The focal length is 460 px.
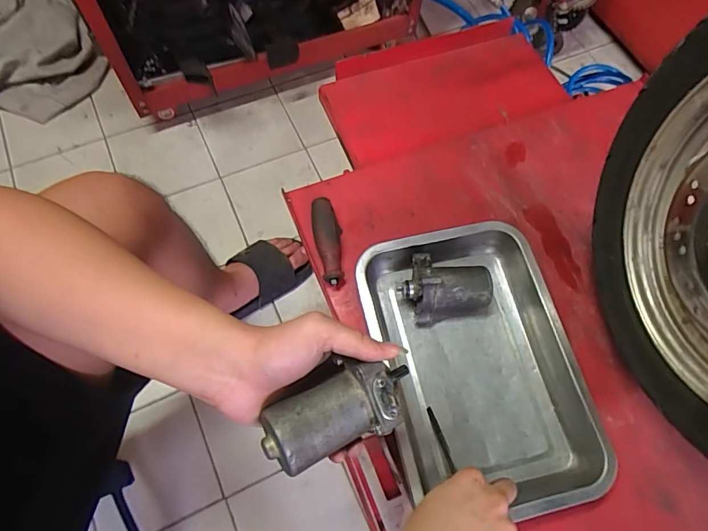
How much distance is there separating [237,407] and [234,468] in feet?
1.796

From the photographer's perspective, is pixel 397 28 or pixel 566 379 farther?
pixel 397 28

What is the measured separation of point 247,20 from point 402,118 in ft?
2.006

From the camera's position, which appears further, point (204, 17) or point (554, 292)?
point (204, 17)

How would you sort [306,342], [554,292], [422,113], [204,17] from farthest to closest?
[204,17] → [422,113] → [554,292] → [306,342]

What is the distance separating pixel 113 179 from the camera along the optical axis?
0.422 metres

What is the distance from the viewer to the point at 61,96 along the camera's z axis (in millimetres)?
1057

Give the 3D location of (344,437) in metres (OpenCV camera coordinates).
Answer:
(-0.007, 0.121, 0.320)

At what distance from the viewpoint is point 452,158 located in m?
0.649

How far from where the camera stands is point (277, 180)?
1.013 metres

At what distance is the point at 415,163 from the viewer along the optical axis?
641 millimetres

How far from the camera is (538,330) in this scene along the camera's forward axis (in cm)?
53.7

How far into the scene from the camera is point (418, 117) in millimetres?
665

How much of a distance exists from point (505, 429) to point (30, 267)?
476 millimetres

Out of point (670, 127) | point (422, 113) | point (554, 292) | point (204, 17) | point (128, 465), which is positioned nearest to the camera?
point (670, 127)

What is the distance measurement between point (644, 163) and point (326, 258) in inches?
14.34

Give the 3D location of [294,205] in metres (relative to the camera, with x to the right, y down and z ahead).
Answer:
(-0.078, -0.078, 0.599)

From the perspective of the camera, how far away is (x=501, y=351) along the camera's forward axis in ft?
1.790

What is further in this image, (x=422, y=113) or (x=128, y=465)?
(x=128, y=465)

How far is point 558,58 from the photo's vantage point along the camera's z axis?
1.237m

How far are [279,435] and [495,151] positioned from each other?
51.6cm

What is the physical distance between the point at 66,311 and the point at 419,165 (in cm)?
47.1

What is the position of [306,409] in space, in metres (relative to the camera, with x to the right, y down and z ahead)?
(-0.033, 0.099, 0.313)
